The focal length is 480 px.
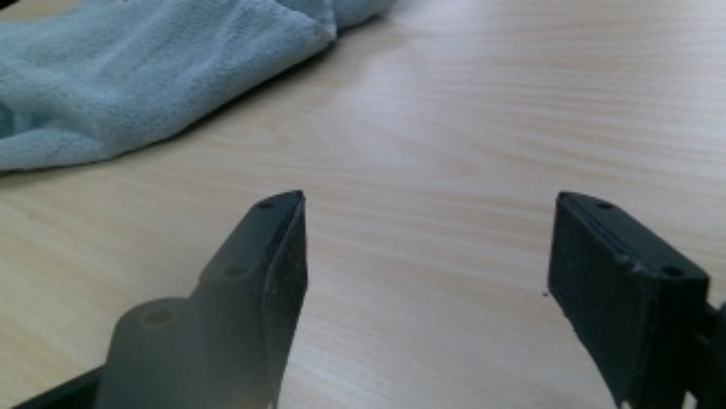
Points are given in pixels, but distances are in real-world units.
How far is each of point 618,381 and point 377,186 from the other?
0.136 meters

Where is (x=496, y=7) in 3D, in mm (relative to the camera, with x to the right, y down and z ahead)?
(83, -122, 292)

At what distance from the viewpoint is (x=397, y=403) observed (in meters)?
0.138

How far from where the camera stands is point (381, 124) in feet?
0.766

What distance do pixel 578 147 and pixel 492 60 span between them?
83 millimetres

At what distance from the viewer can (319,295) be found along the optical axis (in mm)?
171

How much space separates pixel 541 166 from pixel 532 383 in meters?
0.090

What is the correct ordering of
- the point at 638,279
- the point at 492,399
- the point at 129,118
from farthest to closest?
the point at 129,118, the point at 492,399, the point at 638,279

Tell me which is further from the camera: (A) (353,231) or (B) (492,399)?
(A) (353,231)

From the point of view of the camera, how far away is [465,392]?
0.442 ft

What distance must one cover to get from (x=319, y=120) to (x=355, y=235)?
0.276 feet

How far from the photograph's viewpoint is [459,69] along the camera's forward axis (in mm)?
254

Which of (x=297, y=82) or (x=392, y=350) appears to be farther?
(x=297, y=82)

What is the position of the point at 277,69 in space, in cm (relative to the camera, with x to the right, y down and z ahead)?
(-5.0, -8.0, 28.5)

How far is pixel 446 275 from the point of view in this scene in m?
0.163

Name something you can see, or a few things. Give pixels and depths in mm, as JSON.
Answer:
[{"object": "towel", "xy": [120, 65], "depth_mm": 294}]

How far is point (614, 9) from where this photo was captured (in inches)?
10.16

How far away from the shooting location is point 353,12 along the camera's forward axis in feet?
1.020
